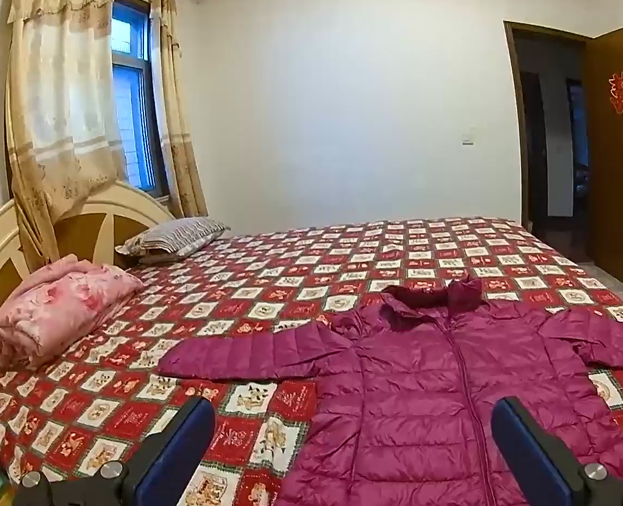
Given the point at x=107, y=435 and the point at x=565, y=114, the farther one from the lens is the point at x=565, y=114.
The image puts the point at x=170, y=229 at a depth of one hundred sixty centimetres.
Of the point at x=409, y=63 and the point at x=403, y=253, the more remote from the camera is the point at x=409, y=63.
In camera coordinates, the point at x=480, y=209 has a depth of two hundred twenty-five centimetres.
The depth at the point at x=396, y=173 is two hundred thirty-one centimetres.
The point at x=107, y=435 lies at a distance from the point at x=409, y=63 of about two hundred fifty-six centimetres.
